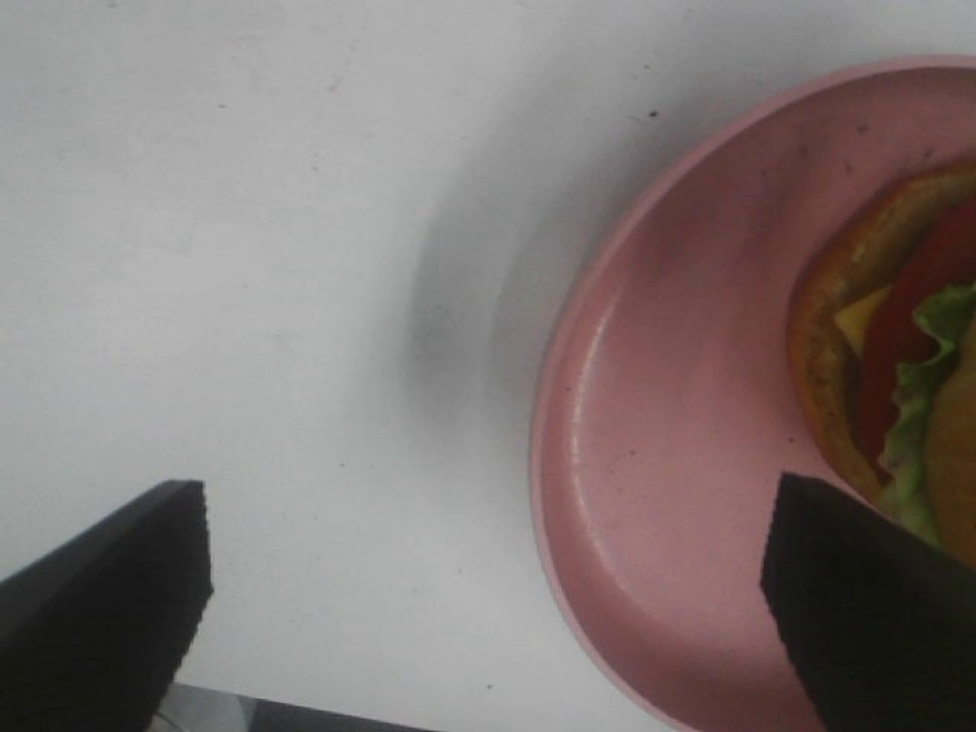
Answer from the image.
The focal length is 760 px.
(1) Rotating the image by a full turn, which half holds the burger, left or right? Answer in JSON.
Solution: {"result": "right"}
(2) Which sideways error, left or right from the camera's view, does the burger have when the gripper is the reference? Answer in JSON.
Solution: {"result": "right"}
